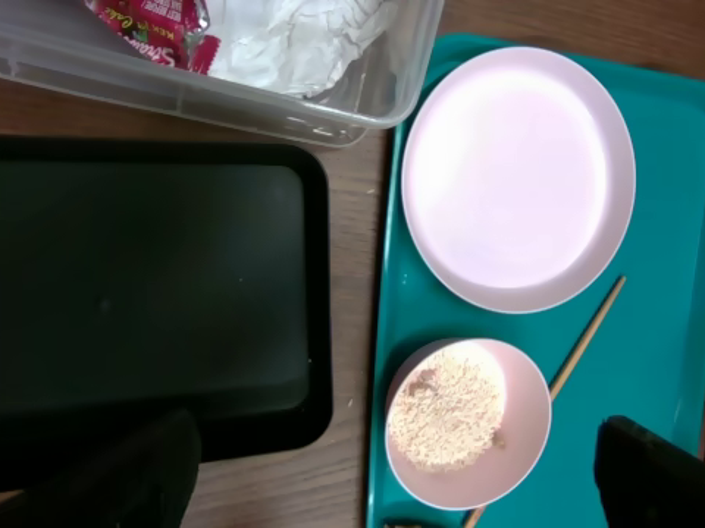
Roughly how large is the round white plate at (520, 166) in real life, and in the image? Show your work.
Physical size ≈ 18.5 cm
Edges: (519, 47), (519, 311)
Size in pixels = 311 - 47 = 264 px
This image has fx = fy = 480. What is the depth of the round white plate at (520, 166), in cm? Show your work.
Distance = focal length * physical size / size in pixels = 480 * 18.5 / 264 = 33.6 cm
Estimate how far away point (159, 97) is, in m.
0.270
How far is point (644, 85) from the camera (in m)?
0.372
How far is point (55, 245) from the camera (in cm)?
27.6
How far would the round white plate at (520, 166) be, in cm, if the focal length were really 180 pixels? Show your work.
Distance = focal length * physical size / size in pixels = 180 * 18.5 / 264 = 12.6 cm
